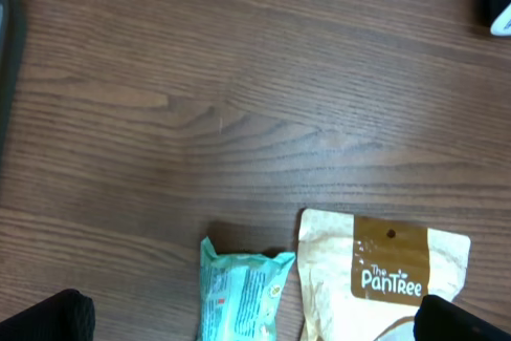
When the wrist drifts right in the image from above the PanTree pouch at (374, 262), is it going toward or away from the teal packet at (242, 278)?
Away from.

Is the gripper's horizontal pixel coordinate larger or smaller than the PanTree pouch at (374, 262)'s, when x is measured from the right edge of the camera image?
Larger.

